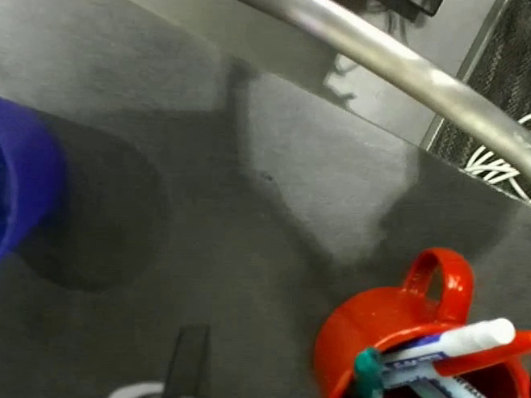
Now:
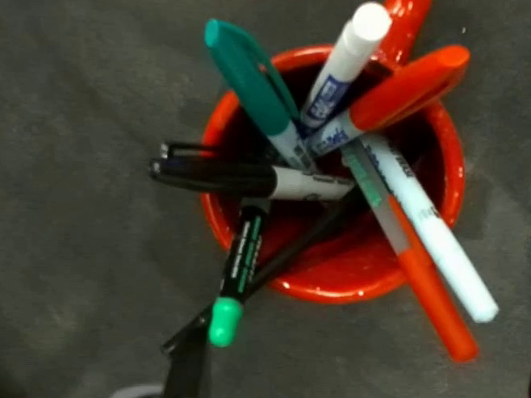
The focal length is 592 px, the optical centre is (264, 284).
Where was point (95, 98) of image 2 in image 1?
[153, 368]
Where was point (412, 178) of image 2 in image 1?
out of view
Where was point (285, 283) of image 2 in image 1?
out of view
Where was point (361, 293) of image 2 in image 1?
out of view
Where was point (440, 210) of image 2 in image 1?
out of view
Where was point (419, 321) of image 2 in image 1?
out of view
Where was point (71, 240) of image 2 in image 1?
out of view
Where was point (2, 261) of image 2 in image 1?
out of view
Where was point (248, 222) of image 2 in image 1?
out of view
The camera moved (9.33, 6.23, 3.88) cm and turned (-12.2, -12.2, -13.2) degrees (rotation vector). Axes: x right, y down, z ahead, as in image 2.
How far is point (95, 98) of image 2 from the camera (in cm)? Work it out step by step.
In image 1: (153, 368)
Lens distortion: small
Corrected for the turn = (153, 368) rotated by (12.2, 12.2, 13.2) degrees = (278, 229)
Disparity in x = 278 - 95 = 183 px
Pixels from centre = 278 - 264 = 14 px
Depth = (focal length * move right - pixels from centre * move ahead) / disparity = (592 * 9.33 - 14 * 3.88) / 183 = (5523.36 - 54.32) / 183 = 5469.04 / 183 = 29.9 cm
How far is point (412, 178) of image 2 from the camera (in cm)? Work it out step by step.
In image 1: out of view, so can't triangulate
Depth by eye: about 20.5 cm
